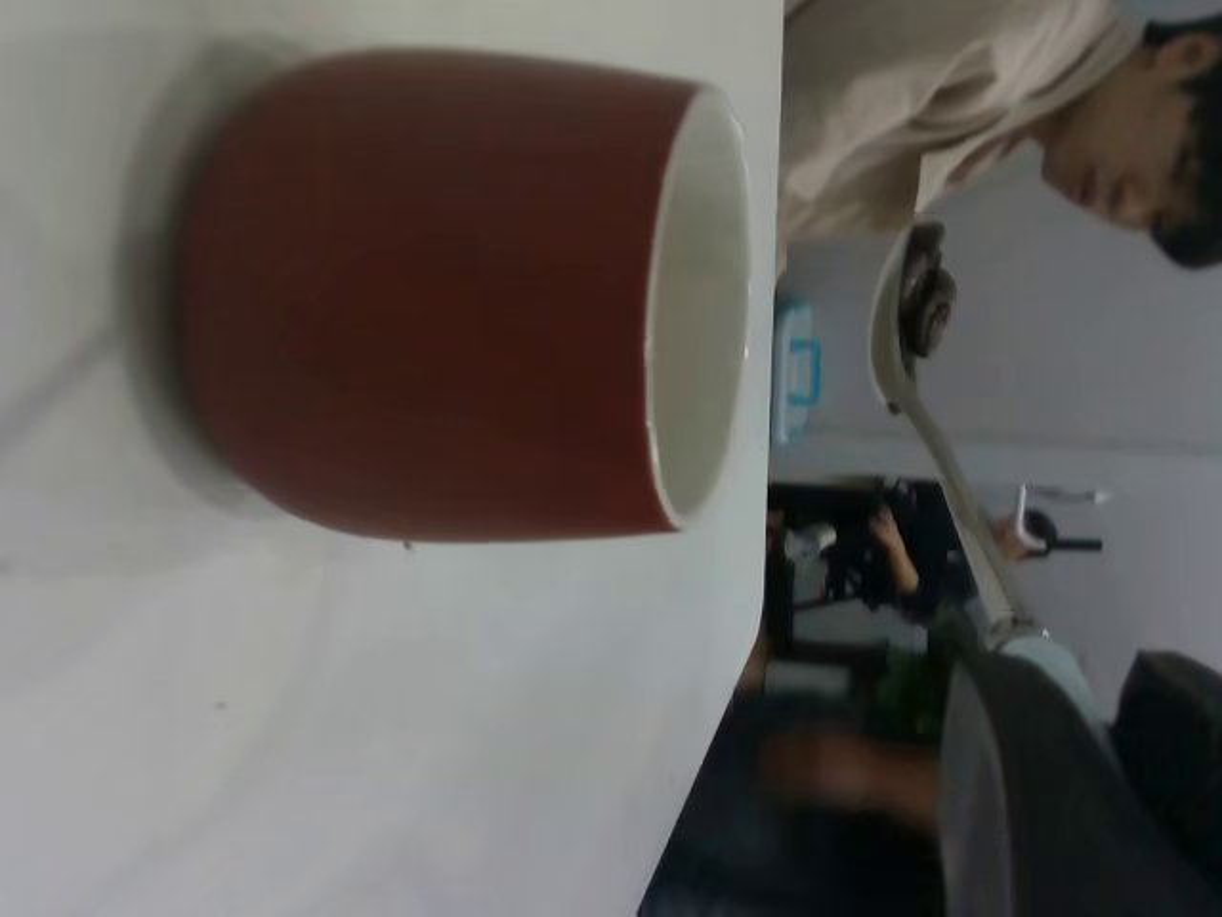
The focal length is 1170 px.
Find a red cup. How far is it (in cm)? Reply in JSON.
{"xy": [440, 316], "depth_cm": 18.0}
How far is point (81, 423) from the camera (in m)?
0.191
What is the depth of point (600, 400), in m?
0.179
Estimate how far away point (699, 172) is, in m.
0.222
